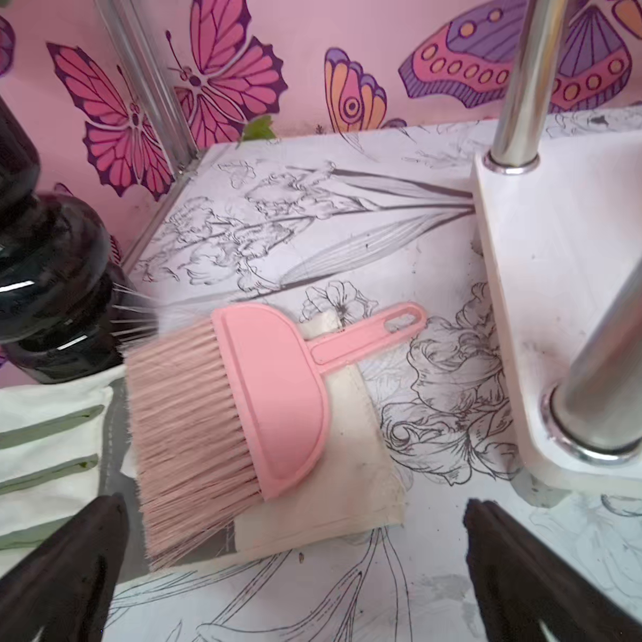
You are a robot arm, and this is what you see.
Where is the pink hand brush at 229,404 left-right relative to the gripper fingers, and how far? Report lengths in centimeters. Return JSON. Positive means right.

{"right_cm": -4.0}

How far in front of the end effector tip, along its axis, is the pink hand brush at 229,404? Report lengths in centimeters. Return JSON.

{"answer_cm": 10.5}

